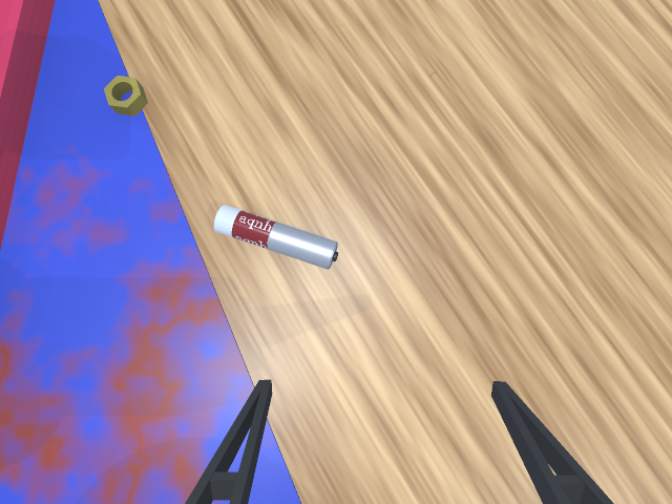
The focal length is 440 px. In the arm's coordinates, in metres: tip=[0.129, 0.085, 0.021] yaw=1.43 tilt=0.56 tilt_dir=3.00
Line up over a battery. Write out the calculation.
Battery: at (276, 236)
Going straight down, the gripper lands at: (369, 374)
Error right in the image ~ -0.032 m
Error up in the image ~ 0.047 m
Image right, in the arm's axes = (cos(yaw), sin(yaw)) = (cos(1.43), sin(1.43)) = (0.140, 0.990)
Image up, in the arm's axes = (-sin(yaw), cos(yaw)) = (-0.990, 0.140)
Move = error right * image right + error up * image up = -0.032 * (0.140, 0.990) + 0.047 * (-0.990, 0.140) = (-0.051, -0.025) m
Target = tip + move = (0.129, 0.085) + (-0.051, -0.025) = (0.078, 0.060) m
Length of the move = sqrt((-0.051)**2 + (-0.025)**2) = 0.057 m
Lined up before the move (within 0.02 m)? 0.057 >= 0.02, so no
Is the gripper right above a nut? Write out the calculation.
Nut: at (122, 88)
Going straight down, the gripper lands at: (369, 374)
Error right in the image ~ -0.096 m
Error up in the image ~ 0.109 m
Image right, in the arm's axes = (cos(yaw), sin(yaw)) = (cos(1.43), sin(1.43)) = (0.140, 0.990)
Image up, in the arm's axes = (-sin(yaw), cos(yaw)) = (-0.990, 0.140)
Move = error right * image right + error up * image up = -0.096 * (0.140, 0.990) + 0.109 * (-0.990, 0.140) = (-0.121, -0.080) m
Target = tip + move = (0.129, 0.085) + (-0.121, -0.080) = (0.008, 0.005) m
Length of the move = sqrt((-0.121)**2 + (-0.080)**2) = 0.145 m
Lined up (within 0.02 m)? 0.145 >= 0.02, so no
